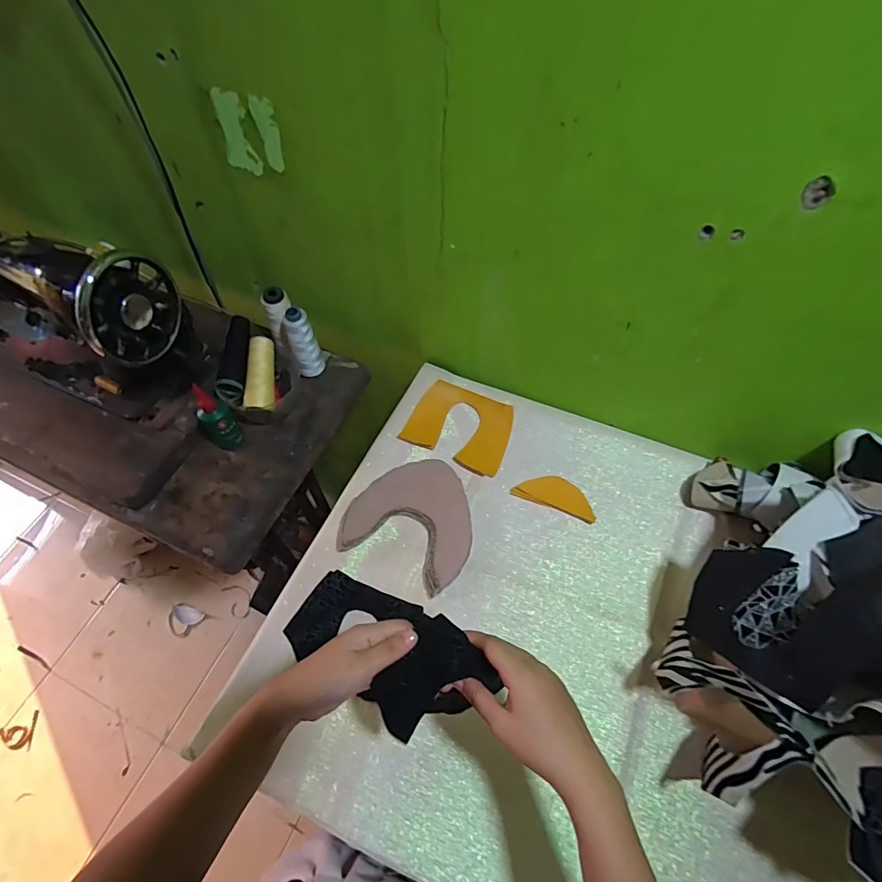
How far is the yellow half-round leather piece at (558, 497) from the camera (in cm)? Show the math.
Endpoints: (512, 487), (595, 519)
Physical size ≈ 12.2 cm
Apparent size = √((595 - 512)² + (519 - 487)²) = 89 px
Focal length ≈ 460 px
Depth = focal length · physical size / apparent size = 460 · 12.2 / 89 = 63.1 cm
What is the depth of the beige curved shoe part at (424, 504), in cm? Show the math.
Endpoints: (352, 500), (467, 559)
Physical size ≈ 17.3 cm
Apparent size = √((467 - 352)² + (559 - 500)²) = 129 px
Depth = focal length · physical size / apparent size = 460 · 17.3 / 129 = 61.7 cm
